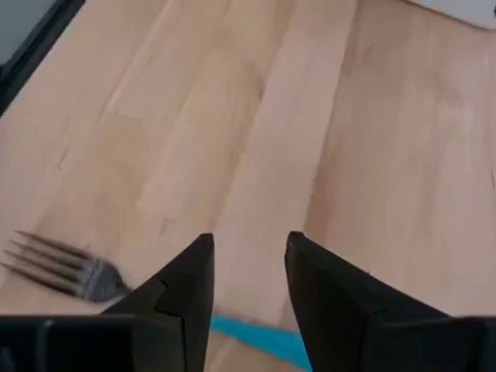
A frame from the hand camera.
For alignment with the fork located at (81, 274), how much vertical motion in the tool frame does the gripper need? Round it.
4 cm down relative to the gripper axis.
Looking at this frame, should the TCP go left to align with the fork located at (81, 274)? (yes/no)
Yes
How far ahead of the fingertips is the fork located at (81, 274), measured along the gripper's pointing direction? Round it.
Approx. 4 cm.
